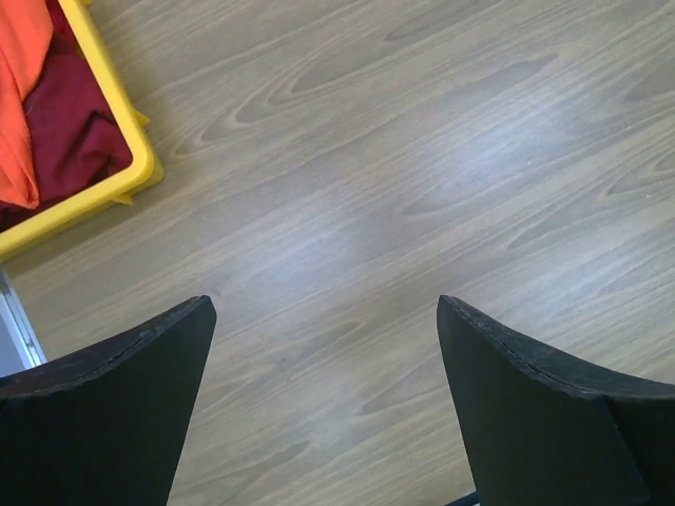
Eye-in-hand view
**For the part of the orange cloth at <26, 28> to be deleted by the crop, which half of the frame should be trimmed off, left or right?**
Left.

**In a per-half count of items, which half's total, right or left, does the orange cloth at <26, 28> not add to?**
Right.

